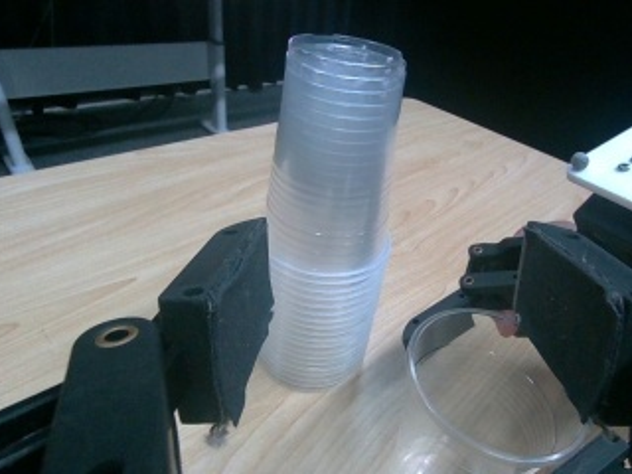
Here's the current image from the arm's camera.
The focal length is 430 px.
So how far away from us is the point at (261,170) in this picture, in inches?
About 18.8in.
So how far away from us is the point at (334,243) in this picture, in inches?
About 7.8in.
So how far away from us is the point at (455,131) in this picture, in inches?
About 25.5in.
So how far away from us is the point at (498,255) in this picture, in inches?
About 8.7in.
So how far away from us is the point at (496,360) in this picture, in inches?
About 11.2in.
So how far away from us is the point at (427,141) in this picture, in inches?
About 23.7in.
